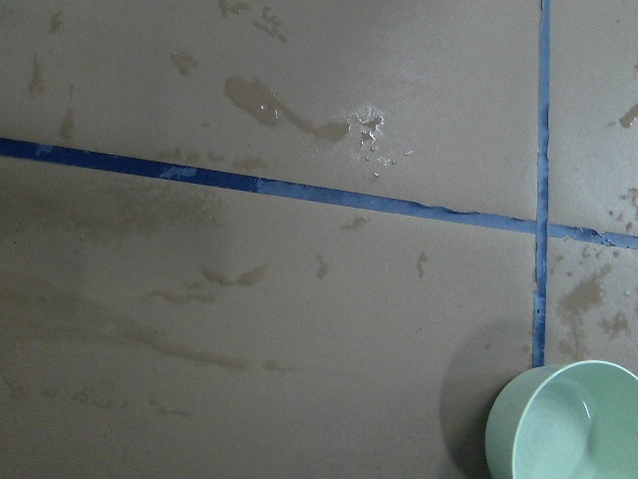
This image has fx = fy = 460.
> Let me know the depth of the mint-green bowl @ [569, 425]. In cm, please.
The range from the camera to the mint-green bowl @ [569, 425] is 32.6 centimeters.
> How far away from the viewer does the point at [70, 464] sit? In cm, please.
The point at [70, 464] lies at roughly 24.7 centimeters from the camera.
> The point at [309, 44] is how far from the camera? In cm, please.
Seen from the camera, the point at [309, 44] lies at a depth of 30.9 centimeters.
